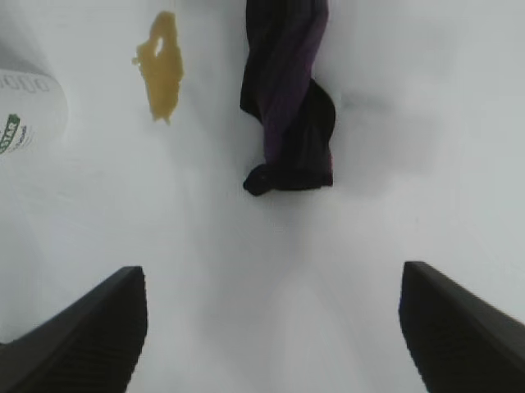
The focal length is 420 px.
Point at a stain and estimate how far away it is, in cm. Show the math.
Pixel: (159, 57)
Edges: (152, 26), (167, 123)
Apparent size = sqrt((167 - 152)^2 + (123 - 26)^2) = 98 px
Actual size: about 6.9 cm
Depth = focal length * actual size / apparent size = 420 * 6.9 / 98 = 29.6 cm
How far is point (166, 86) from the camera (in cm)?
30.7
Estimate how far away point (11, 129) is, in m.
0.310
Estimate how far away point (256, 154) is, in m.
0.286
